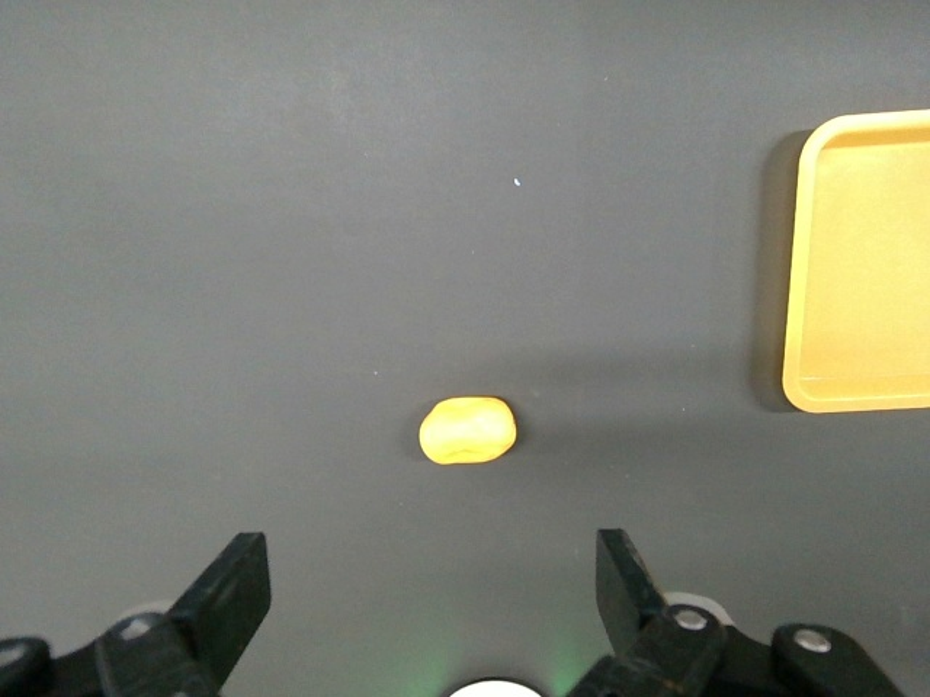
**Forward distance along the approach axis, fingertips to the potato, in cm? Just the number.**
34.7

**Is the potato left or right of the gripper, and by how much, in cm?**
0.8 to the right

